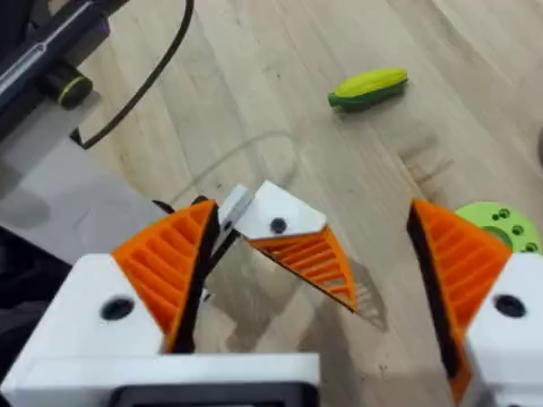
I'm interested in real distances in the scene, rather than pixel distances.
distance from the spot at (36, 209) to the spot at (141, 43) is roughly 45.4 centimetres
How much farther the spot at (141, 43) is than the spot at (306, 29) from the camera: 8.1 centimetres.
Of the spot at (123, 201) and the spot at (113, 318), the more remote from the camera is the spot at (123, 201).
